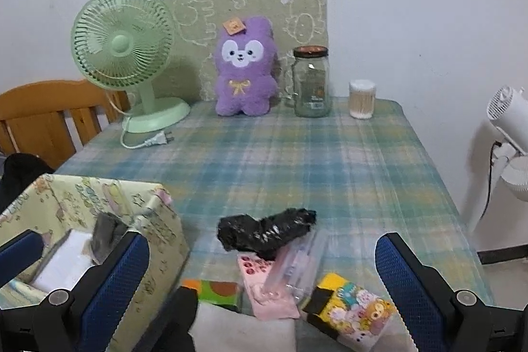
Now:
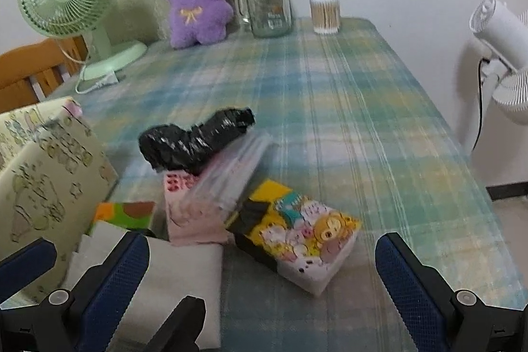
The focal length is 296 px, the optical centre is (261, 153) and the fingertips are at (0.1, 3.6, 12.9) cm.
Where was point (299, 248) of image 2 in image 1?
[355, 324]
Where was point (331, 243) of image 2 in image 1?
[377, 321]
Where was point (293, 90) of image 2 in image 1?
[338, 182]
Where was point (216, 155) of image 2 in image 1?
[285, 246]
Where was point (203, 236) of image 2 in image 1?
[282, 313]
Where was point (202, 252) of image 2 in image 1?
[282, 326]
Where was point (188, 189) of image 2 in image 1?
[264, 274]
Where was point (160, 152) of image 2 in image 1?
[236, 238]
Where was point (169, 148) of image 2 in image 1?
[246, 237]
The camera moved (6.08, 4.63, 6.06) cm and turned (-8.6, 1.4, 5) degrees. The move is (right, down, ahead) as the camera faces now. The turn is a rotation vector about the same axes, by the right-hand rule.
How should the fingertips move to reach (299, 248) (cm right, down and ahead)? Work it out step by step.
In image 1: (355, 324)
Lens distortion: too large to triangulate
Depth ≈ 16.5 cm
Right of the camera ≈ 2.2 cm
Down from the camera ≈ 5.5 cm
From the fingertips = (right, down, depth) − fingertips = (2.2, 5.5, 16.5) − (0.1, 3.6, 12.9) = (2.1, 1.9, 3.6) cm
Between the fingers? no
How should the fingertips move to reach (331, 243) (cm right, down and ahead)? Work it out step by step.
In image 1: (377, 321)
Lens distortion: too large to triangulate
Depth ≈ 16.2 cm
Right of the camera ≈ 4.0 cm
Down from the camera ≈ 5.1 cm
From the fingertips = (right, down, depth) − fingertips = (4.0, 5.1, 16.2) − (0.1, 3.6, 12.9) = (3.9, 1.5, 3.3) cm
Between the fingers? no
